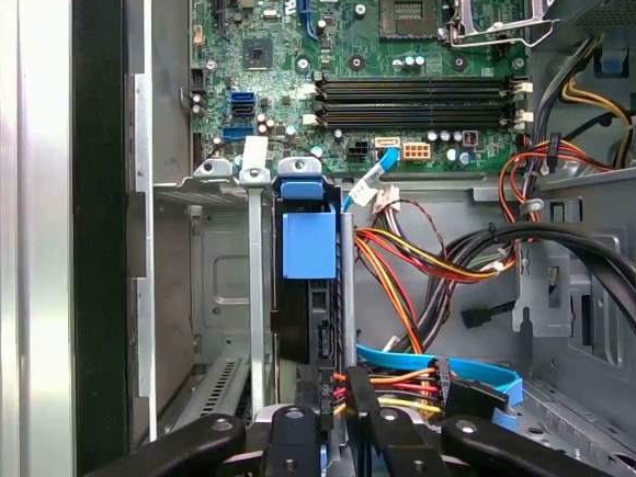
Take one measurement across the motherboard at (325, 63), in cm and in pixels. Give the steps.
True span ≈ 24.3 cm
Endpoints: (191, 63), (524, 63)
Span in pixels = 524 - 191 = 333 px
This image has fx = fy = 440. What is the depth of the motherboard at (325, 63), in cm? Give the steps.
Depth = focal length * true span / span in pixels = 440 * 24.3 / 333 = 32.1 cm
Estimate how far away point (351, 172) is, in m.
0.320
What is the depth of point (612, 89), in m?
0.326
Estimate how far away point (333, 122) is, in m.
0.308
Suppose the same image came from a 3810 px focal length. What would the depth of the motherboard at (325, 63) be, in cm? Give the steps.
Depth = focal length * true span / span in pixels = 3810 * 24.3 / 333 = 278.0 cm
